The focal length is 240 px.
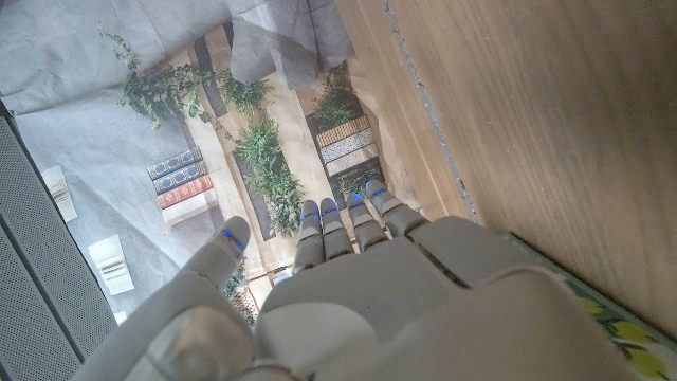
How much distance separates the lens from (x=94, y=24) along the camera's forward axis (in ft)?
1.82

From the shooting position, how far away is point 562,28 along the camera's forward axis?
9.8 cm

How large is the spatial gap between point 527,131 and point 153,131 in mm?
674

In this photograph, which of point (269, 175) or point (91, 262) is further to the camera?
point (91, 262)

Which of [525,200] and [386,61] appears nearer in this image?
[525,200]

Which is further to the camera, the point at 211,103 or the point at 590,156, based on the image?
the point at 211,103

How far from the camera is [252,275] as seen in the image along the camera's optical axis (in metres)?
0.55

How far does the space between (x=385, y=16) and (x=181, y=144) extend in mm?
498

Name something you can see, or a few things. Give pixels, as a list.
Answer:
- box (624, 333)

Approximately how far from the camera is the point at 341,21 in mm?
507

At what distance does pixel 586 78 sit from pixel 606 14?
0.02m

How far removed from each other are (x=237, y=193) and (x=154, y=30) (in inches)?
15.81

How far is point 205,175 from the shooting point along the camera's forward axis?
0.55 m

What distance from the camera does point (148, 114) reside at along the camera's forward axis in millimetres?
538

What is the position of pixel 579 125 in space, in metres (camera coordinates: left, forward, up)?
(-0.113, 0.109, 0.030)

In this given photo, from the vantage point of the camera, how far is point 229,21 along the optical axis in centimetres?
54.3

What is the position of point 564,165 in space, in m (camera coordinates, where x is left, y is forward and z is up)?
(-0.122, 0.125, 0.015)

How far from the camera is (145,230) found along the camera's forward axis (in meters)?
0.57
